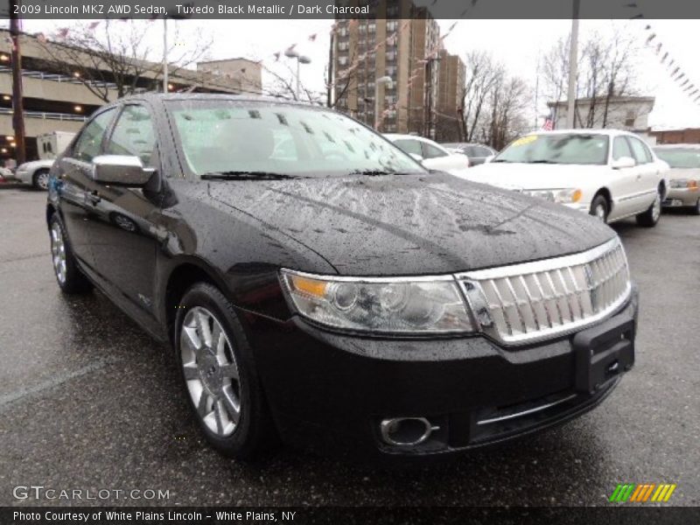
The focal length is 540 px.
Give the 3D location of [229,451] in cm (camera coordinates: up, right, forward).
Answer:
(-73, -46, 206)

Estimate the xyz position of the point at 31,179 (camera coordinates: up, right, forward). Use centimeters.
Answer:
(256, -987, 1661)

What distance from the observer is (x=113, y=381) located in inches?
110

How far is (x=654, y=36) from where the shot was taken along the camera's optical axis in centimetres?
921

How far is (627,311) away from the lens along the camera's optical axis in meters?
2.12

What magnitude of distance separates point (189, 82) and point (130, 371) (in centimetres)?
4079

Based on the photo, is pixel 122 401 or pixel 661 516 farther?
pixel 122 401

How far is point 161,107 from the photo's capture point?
2.88m

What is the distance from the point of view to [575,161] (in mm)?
6941

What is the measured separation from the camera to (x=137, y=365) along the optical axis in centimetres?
301

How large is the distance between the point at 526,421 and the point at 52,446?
188cm

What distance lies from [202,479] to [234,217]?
0.99m

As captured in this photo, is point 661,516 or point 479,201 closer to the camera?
point 661,516

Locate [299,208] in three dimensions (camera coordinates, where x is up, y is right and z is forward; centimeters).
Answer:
(21, -19, 207)

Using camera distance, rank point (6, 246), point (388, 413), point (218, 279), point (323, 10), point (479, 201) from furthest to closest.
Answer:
point (323, 10) > point (6, 246) > point (479, 201) > point (218, 279) > point (388, 413)

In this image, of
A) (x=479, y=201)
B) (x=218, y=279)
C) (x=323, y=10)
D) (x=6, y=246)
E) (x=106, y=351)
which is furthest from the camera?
(x=323, y=10)

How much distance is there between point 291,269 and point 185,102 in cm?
169

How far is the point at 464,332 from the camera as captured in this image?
5.41 ft

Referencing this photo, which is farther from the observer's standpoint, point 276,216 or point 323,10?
point 323,10

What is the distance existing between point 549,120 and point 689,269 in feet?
49.8

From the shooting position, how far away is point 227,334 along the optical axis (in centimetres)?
195

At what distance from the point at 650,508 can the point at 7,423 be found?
2628 mm

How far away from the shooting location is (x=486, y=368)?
1.63 metres
